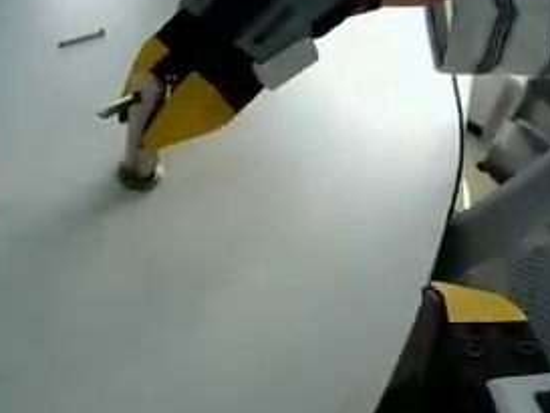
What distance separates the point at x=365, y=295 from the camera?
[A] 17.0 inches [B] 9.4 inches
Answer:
[B]
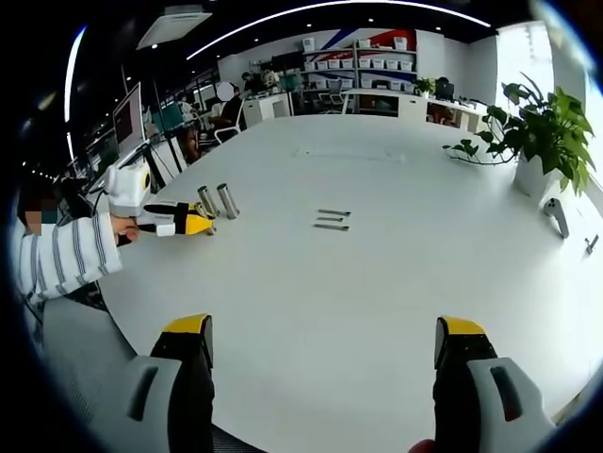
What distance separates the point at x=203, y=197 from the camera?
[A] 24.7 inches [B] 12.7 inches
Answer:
[B]
